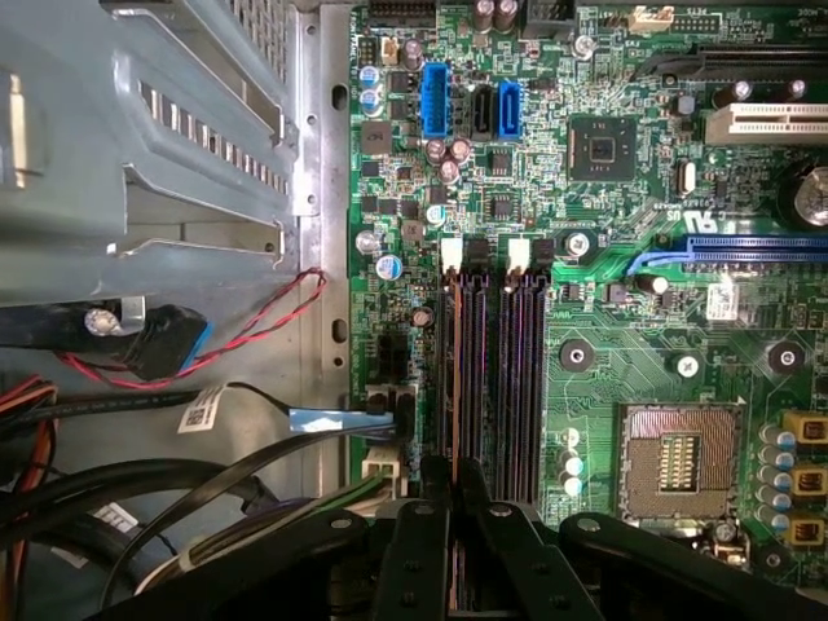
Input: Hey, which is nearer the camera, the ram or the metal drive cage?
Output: the metal drive cage
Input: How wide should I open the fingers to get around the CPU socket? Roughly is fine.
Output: 4cm
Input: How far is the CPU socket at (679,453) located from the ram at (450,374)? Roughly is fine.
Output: 9cm
